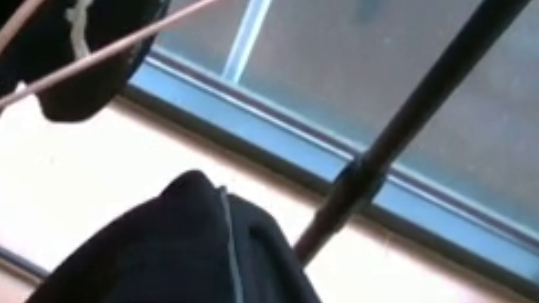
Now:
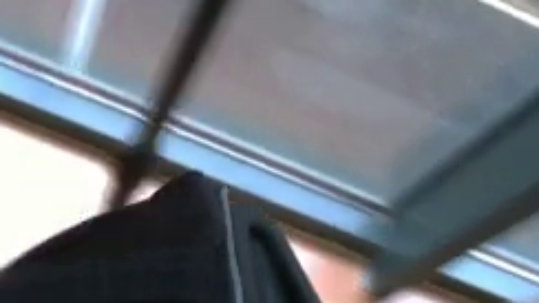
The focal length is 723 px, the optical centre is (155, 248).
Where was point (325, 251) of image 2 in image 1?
[498, 296]
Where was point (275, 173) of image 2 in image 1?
[448, 213]
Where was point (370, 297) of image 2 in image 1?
out of view
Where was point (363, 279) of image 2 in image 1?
out of view
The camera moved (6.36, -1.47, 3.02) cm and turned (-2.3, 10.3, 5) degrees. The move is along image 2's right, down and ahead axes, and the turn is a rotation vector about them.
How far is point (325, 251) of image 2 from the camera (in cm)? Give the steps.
Match in image 1: (498, 296)
Lens distortion: small
With the camera's turn undone = (498, 296) rotated by (2.3, -10.3, -5) degrees = (351, 242)
Shift in x = 351 − 325 = 26 px
Pixels from centre = 351 − 155 = 196 px
Depth = (focal length × move right − pixels from centre × move ahead) ÷ shift = (723 × 6.36 − 196 × 3.02) ÷ 26 = (4598.28 − 591.92) ÷ 26 = 4006.36 ÷ 26 = 154.1 cm
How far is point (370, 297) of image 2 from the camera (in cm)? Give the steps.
Match in image 1: out of view, so can't triangulate
Estimated depth ≈ 150.1 cm
